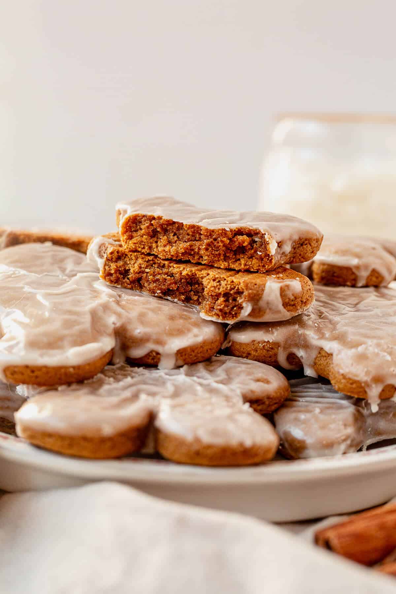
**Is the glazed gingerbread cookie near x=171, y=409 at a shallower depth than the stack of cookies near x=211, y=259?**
yes

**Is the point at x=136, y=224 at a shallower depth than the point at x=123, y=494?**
no

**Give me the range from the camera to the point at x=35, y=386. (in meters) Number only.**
0.266

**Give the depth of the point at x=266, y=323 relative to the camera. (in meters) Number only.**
0.297

